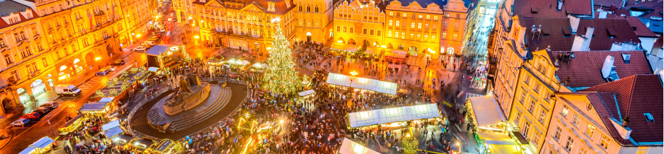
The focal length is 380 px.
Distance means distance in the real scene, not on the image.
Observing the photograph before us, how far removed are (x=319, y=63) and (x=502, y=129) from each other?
115 ft

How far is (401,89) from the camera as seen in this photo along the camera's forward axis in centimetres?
5666

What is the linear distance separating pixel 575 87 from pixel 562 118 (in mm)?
3249

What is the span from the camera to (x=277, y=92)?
173 ft

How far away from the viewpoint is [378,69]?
217 feet

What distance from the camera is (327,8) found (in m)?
76.1

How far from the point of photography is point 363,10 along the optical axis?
7188 cm

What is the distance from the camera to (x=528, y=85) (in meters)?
37.4

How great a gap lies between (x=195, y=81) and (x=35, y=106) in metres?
23.7

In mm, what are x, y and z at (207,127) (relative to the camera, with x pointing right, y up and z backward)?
(-14732, -6002, -44812)

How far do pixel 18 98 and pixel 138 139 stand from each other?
80.2ft

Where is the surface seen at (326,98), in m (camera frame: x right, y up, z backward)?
(-0.72, -3.03, -52.50)

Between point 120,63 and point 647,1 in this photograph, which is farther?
point 120,63

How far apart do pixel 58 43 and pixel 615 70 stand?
7301 cm

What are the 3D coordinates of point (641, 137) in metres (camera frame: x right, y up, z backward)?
(22.11, -4.28, -27.05)

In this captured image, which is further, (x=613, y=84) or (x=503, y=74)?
(x=503, y=74)

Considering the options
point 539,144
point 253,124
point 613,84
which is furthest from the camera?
point 253,124

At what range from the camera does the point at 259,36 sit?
74125 mm

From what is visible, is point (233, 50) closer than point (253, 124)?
No

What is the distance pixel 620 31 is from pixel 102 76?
237 ft

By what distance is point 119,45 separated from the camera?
7512cm

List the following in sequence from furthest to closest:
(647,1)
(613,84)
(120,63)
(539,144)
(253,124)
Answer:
1. (120,63)
2. (647,1)
3. (253,124)
4. (539,144)
5. (613,84)

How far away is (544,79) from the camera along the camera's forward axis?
3512 centimetres
